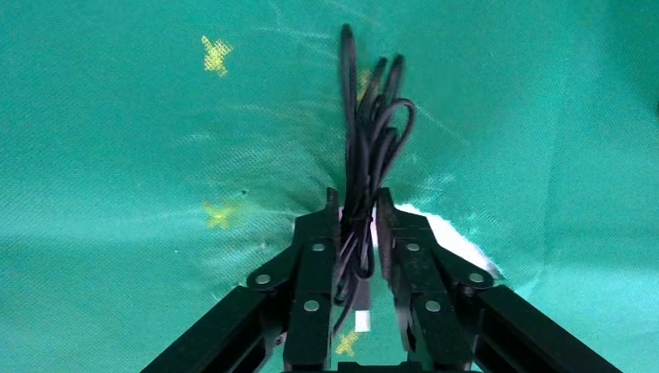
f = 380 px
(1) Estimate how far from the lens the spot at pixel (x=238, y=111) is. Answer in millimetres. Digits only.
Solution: 162
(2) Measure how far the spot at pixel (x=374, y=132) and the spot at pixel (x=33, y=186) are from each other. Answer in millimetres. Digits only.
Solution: 146
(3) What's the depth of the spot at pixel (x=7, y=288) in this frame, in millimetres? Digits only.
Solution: 163
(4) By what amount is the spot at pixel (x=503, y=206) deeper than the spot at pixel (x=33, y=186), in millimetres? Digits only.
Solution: 27
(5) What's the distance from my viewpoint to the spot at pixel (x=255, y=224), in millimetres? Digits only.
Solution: 171
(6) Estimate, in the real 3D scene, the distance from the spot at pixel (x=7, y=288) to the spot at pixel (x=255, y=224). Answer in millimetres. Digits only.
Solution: 111
